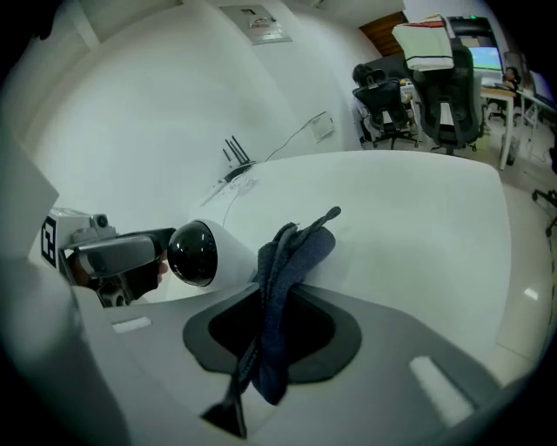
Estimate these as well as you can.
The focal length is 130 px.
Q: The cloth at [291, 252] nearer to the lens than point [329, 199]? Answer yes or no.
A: yes
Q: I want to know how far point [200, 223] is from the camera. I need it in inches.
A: 4.4 inches
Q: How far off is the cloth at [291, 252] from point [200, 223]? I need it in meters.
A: 0.085 meters
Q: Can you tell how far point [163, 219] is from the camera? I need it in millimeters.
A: 810 millimeters
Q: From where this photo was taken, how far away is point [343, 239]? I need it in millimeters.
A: 140 millimeters
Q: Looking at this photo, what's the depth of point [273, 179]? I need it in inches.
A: 16.2 inches
